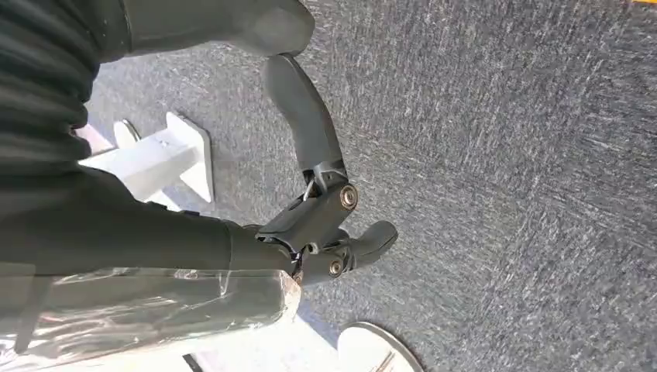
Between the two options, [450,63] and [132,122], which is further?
[132,122]

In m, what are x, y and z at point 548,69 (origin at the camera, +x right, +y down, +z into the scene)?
(0.326, -0.177, 0.494)

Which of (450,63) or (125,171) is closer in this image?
(450,63)

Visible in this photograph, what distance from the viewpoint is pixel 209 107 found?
1.21 metres

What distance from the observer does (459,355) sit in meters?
0.81

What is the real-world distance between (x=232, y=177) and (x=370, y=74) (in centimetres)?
76.4

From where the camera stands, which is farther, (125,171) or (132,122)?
(132,122)

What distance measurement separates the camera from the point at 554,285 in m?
0.60

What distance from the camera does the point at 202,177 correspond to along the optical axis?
138.0 centimetres

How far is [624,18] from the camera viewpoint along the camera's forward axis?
0.42m

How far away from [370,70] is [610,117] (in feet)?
1.35

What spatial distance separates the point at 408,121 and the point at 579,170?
11.83 inches

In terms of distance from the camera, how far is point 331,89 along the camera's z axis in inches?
30.82

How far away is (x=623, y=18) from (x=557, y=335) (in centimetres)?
54.2

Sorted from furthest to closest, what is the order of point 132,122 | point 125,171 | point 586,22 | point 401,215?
point 132,122 → point 125,171 → point 401,215 → point 586,22

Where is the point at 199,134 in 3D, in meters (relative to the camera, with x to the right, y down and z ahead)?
(-0.491, -0.204, 1.267)

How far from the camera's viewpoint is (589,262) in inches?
21.60

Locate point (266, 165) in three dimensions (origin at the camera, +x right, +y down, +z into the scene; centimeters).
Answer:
(-20.8, -7.6, 110.7)

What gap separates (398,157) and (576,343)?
481 mm

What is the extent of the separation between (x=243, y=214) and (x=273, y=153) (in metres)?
0.38

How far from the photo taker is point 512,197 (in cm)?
59.3

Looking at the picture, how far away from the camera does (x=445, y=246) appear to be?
2.373 feet

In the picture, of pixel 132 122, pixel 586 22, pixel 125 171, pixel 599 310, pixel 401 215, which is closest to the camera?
pixel 586 22
